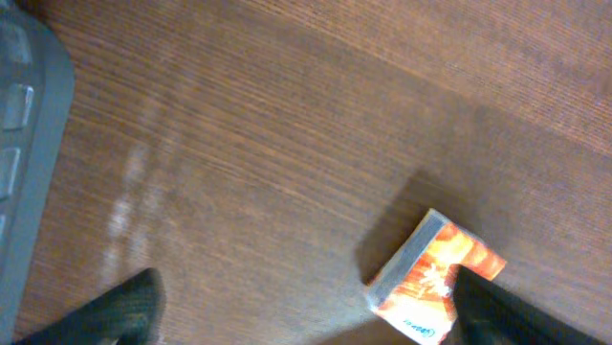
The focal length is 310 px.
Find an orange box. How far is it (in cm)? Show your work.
Location: (408, 291)
Edges: (394, 326), (470, 233)
Size in the image = √((470 − 394)² + (326 − 233)²) = 120 px
Real size ≈ 7.3 cm
Distance = focal length × real size / size in the image = 310 × 7.3 / 120 = 18.9 cm
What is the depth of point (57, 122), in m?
0.187
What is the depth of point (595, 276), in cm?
22.2
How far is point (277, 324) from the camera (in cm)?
22.3
